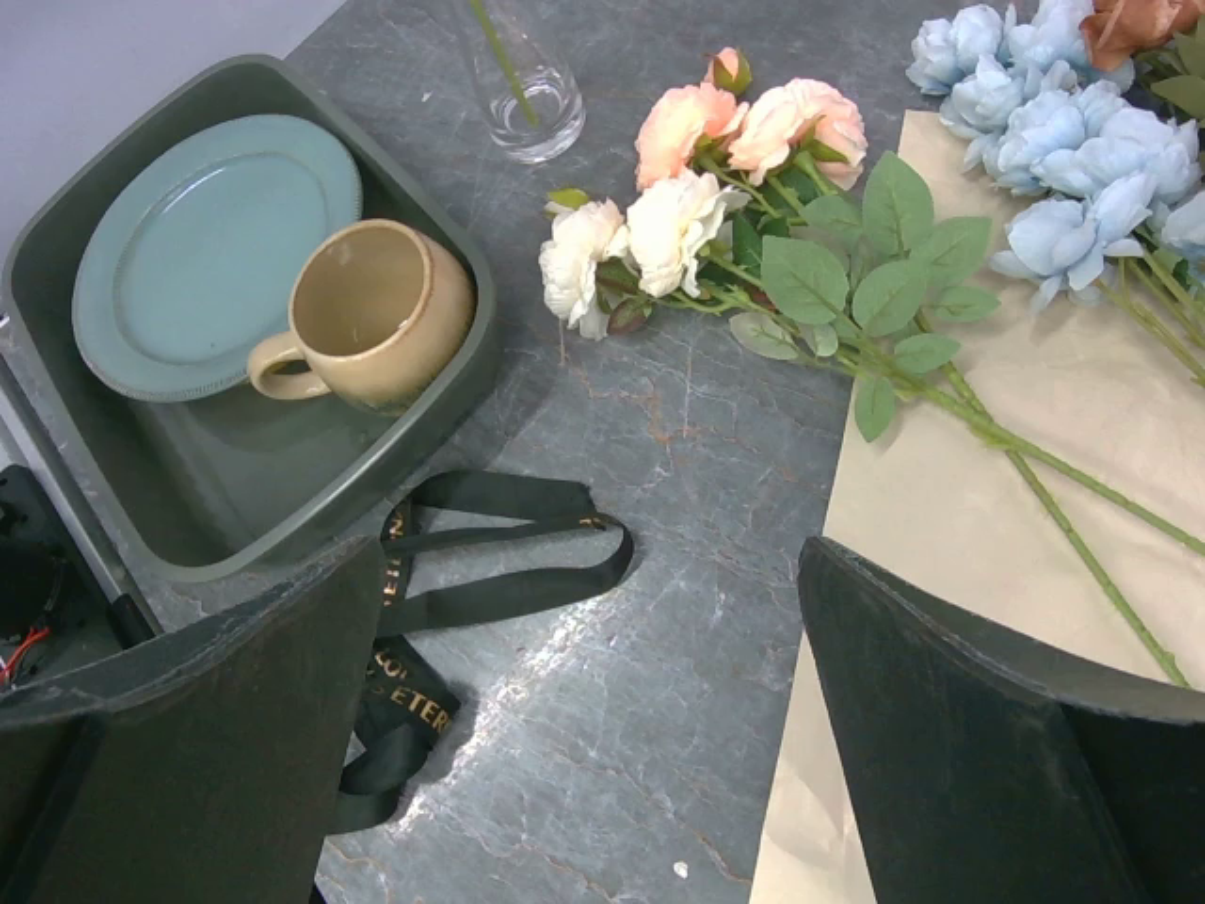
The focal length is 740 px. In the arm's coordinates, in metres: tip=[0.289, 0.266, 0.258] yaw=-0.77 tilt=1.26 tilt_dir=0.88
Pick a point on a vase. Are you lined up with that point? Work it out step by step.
Vase: at (524, 85)
Where the gripper would land if lowered straight down: (710, 672)
Gap right in the image ≈ -0.091 m
Gap up in the image ≈ 0.361 m
Image right, in the arm's axes = (cos(yaw), sin(yaw)) = (cos(-0.77), sin(-0.77)) = (0.718, -0.696)
Image up, in the arm's axes = (-sin(yaw), cos(yaw)) = (0.696, 0.718)
Move = gap right * image right + gap up * image up = -0.091 * (0.718, -0.696) + 0.361 * (0.696, 0.718) = (0.186, 0.323) m
Target = tip + move = (0.289, 0.266) + (0.186, 0.323) = (0.475, 0.589) m
Distance to move = sqrt(0.186^2 + 0.323^2) = 0.373 m
Lined up (within 0.02 m)? 0.373 >= 0.02, so no
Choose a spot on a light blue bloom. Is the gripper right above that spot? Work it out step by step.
Light blue bloom: at (1060, 240)
Where the gripper would land if lowered straight down: (710, 672)
Gap right in the image ≈ 0.181 m
Gap up in the image ≈ 0.182 m
Image right, in the arm's axes = (cos(yaw), sin(yaw)) = (cos(-0.77), sin(-0.77)) = (0.718, -0.696)
Image up, in the arm's axes = (-sin(yaw), cos(yaw)) = (0.696, 0.718)
Move = gap right * image right + gap up * image up = 0.181 * (0.718, -0.696) + 0.182 * (0.696, 0.718) = (0.257, 0.005) m
Target = tip + move = (0.289, 0.266) + (0.257, 0.005) = (0.546, 0.271) m
Distance to move = sqrt(0.257^2 + 0.005^2) = 0.257 m
Lined up (within 0.02 m)? 0.257 >= 0.02, so no
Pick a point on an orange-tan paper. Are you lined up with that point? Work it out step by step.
Orange-tan paper: at (934, 507)
Where the gripper would land if lowered straight down: (710, 672)
Gap right in the image ≈ 0.117 m
Gap up in the image ≈ 0.075 m
Image right, in the arm's axes = (cos(yaw), sin(yaw)) = (cos(-0.77), sin(-0.77)) = (0.718, -0.696)
Image up, in the arm's axes = (-sin(yaw), cos(yaw)) = (0.696, 0.718)
Move = gap right * image right + gap up * image up = 0.117 * (0.718, -0.696) + 0.075 * (0.696, 0.718) = (0.136, -0.028) m
Target = tip + move = (0.289, 0.266) + (0.136, -0.028) = (0.425, 0.238) m
Distance to move = sqrt(0.136^2 + (-0.028)^2) = 0.139 m
Lined up (within 0.02 m)? 0.139 >= 0.02, so no
